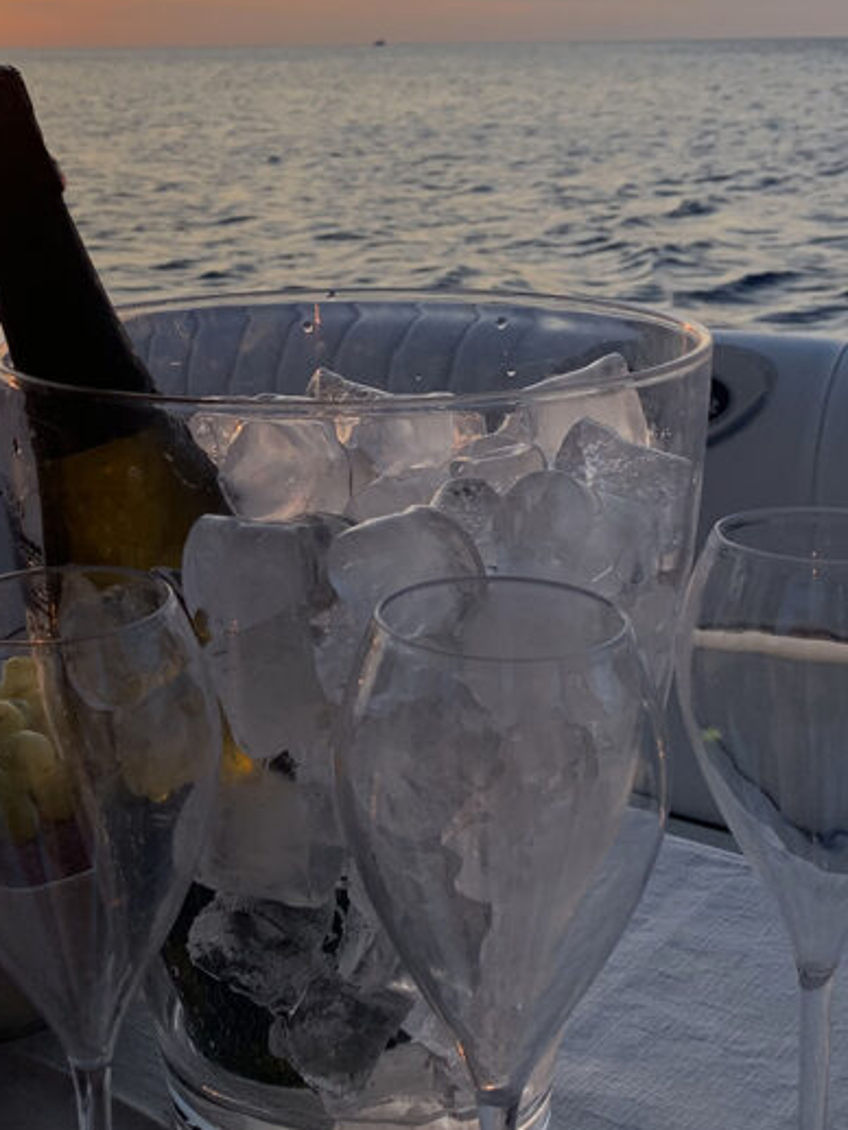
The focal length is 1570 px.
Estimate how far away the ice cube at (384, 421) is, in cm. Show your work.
Edge pixels: (315, 402), (448, 403)
Actual size ~ 4.7 cm
Size in pixels = sqrt((448 - 315)**2 + (403 - 402)**2) = 133 px
Distance from the camera = focal length * actual size / size in pixels = 1570 * 4.7 / 133 = 55.5 cm
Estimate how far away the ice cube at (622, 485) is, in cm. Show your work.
Edge pixels: (574, 426), (688, 563)
Actual size ~ 6.5 cm
Size in pixels = sqrt((688 - 574)**2 + (563 - 426)**2) = 178 px
Distance from the camera = focal length * actual size / size in pixels = 1570 * 6.5 / 178 = 57.3 cm
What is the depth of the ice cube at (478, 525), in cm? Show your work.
Edge pixels: (442, 484), (504, 562)
Actual size ~ 3.4 cm
Size in pixels = sqrt((504 - 442)**2 + (562 - 484)**2) = 100 px
Distance from the camera = focal length * actual size / size in pixels = 1570 * 3.4 / 100 = 53.4 cm
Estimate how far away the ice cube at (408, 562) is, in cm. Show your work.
Edge pixels: (332, 591), (467, 533)
Actual size ~ 4.6 cm
Size in pixels = sqrt((467 - 332)**2 + (591 - 533)**2) = 147 px
Distance from the camera = focal length * actual size / size in pixels = 1570 * 4.6 / 147 = 49.1 cm
